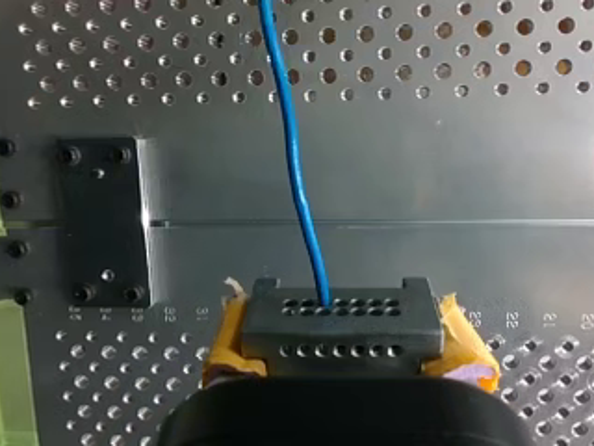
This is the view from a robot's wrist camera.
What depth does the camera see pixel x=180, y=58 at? About 31.3 cm.
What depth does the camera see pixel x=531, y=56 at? About 28.2 cm.
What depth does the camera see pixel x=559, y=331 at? About 30.3 cm.
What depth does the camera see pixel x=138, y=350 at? About 35.0 cm.
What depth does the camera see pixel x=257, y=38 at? About 30.4 cm.
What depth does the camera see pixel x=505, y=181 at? About 29.5 cm.
